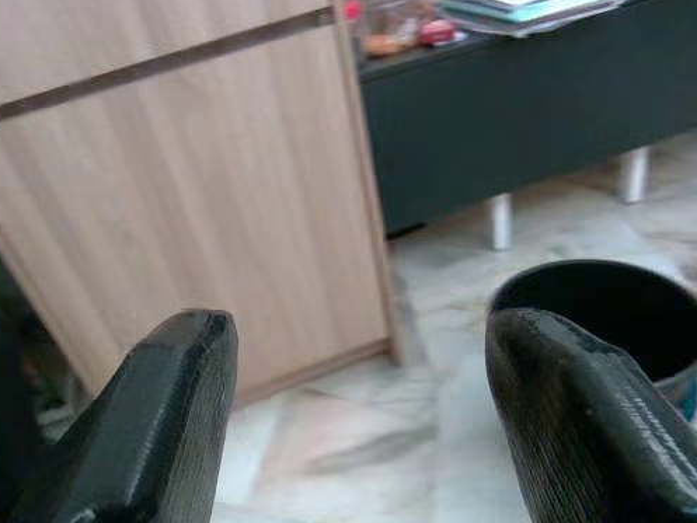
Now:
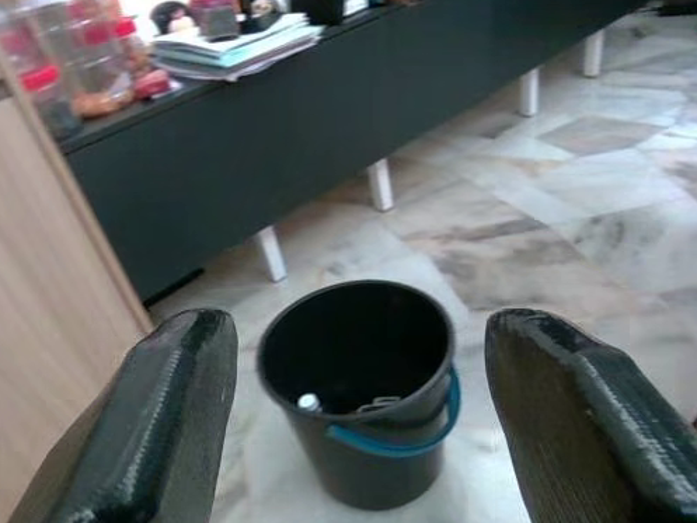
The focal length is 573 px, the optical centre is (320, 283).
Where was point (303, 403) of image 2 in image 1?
hidden
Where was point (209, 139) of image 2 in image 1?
[479, 93]
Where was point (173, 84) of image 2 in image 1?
[457, 34]
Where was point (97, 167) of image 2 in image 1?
[372, 103]
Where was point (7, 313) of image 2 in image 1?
[278, 216]
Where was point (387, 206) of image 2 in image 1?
[635, 199]
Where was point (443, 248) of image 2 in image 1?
[695, 255]
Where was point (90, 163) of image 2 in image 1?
[368, 98]
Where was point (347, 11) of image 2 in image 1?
out of view
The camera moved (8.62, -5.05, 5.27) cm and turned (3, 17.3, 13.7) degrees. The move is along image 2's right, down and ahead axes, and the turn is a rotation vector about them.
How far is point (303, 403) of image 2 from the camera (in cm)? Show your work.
In image 1: hidden, so can't triangulate
Depth by eye ~ 91.0 cm
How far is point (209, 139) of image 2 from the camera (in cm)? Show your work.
In image 1: (479, 93)
Lens distortion: small
Without the rotation = (479, 93) rotated by (-3, -17.3, -13.7) degrees = (259, 119)
Parallax in x = 259 - 209 = 50 px
Pixels from centre = 259 - 320 = -61 px
Depth = (focal length * move right - pixels from centre * move ahead) / parallax = (573 * 8.62 - (-61) * 5.27) / 50 = (4939.26 - (-321.47)) / 50 = 5260.73 / 50 = 105.2 cm
